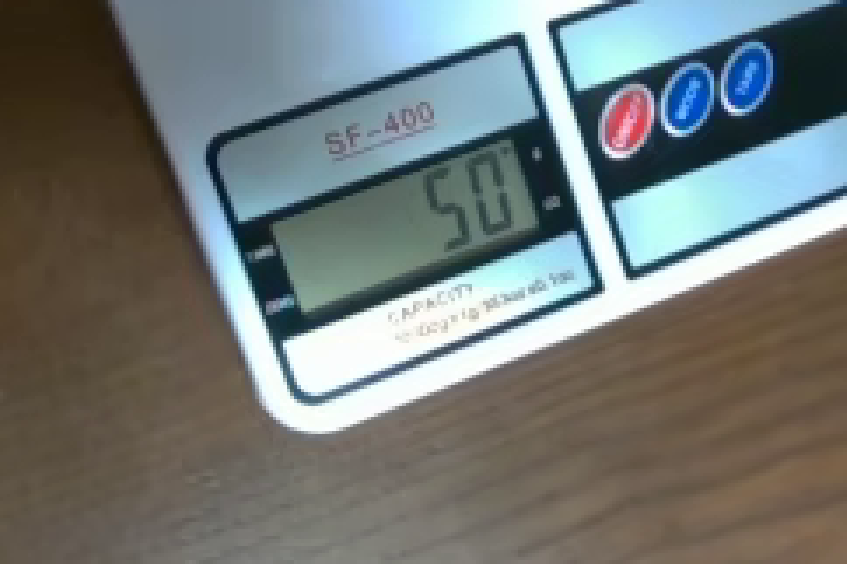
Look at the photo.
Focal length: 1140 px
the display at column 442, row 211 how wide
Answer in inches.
0.8 inches.

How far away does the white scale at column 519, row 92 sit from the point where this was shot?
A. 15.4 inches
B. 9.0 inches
B. 9.0 inches

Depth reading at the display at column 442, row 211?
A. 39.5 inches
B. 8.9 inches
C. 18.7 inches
B. 8.9 inches

